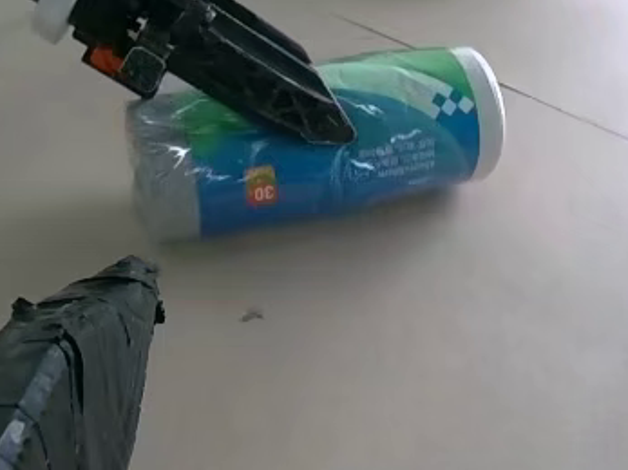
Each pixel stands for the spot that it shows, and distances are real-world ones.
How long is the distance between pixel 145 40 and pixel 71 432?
8.09 inches

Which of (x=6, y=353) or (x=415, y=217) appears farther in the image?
(x=415, y=217)

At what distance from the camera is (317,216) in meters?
0.29

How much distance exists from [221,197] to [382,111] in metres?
0.07

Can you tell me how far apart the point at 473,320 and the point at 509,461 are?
0.195 feet

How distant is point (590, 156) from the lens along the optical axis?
0.35 metres

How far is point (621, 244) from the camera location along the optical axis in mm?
310

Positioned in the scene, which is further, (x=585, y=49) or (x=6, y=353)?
(x=585, y=49)

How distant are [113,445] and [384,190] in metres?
0.22

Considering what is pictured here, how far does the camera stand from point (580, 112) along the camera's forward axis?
37.3 cm

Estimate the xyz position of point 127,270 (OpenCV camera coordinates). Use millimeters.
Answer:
(-26, 5, 99)

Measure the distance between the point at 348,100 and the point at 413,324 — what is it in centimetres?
9.1

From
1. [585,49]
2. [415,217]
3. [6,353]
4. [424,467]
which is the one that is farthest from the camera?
[585,49]

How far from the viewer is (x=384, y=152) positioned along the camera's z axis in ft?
0.92

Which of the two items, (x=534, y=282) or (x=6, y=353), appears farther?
(x=534, y=282)

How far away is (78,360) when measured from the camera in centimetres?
7.3

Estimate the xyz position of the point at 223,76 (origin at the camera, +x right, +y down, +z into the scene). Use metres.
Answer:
(-0.032, -0.057, 0.258)

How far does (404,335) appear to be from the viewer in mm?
271

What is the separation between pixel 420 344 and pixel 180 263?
0.10 meters

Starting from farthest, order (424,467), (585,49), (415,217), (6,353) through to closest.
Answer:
(585,49), (415,217), (424,467), (6,353)

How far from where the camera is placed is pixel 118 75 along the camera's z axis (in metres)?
0.26

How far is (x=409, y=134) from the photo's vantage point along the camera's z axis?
283 millimetres

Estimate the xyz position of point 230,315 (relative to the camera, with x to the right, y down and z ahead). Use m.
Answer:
(-0.032, 0.031, 0.274)
